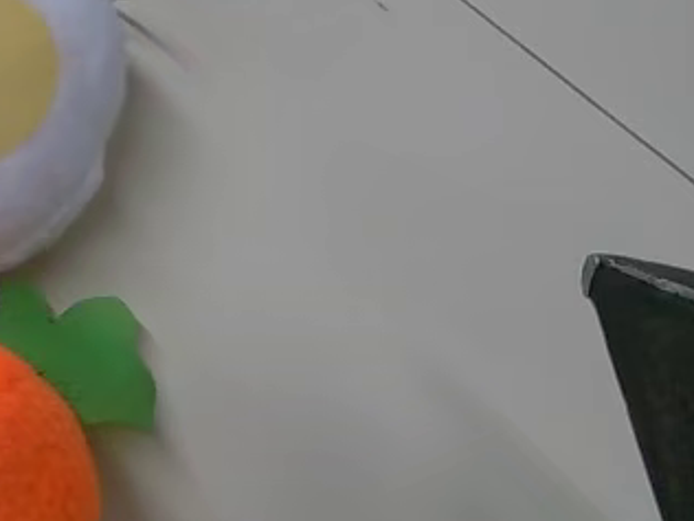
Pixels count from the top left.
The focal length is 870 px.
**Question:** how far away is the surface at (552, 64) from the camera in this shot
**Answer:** roughly 26.1 centimeters

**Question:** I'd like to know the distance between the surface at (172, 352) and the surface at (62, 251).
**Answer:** roughly 3.6 centimeters

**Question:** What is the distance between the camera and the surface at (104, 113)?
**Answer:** roughly 18.7 centimeters

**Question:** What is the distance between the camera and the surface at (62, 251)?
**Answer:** roughly 19.7 centimeters

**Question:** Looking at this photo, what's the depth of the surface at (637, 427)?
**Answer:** roughly 10.0 centimeters

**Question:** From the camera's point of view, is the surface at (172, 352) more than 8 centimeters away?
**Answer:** yes

